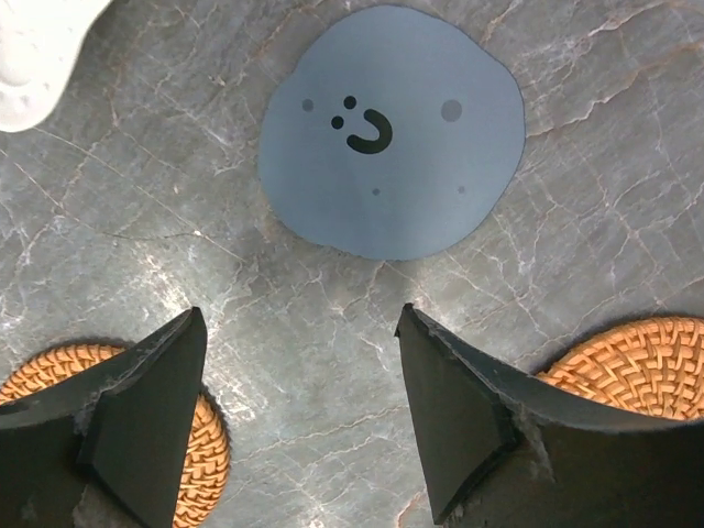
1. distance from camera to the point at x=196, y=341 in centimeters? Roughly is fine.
From where the picture was taken, the point at x=196, y=341 is about 13 cm away.
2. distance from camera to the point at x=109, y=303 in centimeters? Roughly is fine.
From where the picture was taken, the point at x=109, y=303 is about 17 cm away.
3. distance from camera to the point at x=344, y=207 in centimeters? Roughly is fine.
From where the picture was taken, the point at x=344, y=207 is about 17 cm away.
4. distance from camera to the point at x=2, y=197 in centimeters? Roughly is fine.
From where the picture was taken, the point at x=2, y=197 is about 16 cm away.
